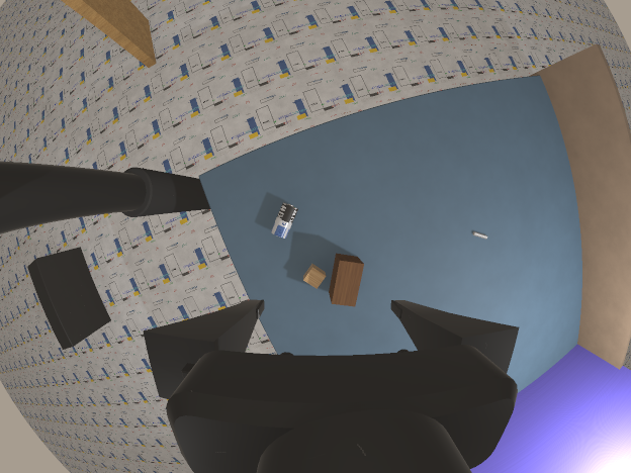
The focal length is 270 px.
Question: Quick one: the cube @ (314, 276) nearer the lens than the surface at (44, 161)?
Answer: Yes

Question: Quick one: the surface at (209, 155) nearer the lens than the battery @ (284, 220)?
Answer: No

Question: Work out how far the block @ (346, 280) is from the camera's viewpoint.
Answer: Approximately 38.4 cm

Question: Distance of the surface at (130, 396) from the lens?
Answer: Approximately 120.8 cm

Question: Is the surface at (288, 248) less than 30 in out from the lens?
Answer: Yes

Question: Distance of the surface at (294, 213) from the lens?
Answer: Approximately 40.3 cm

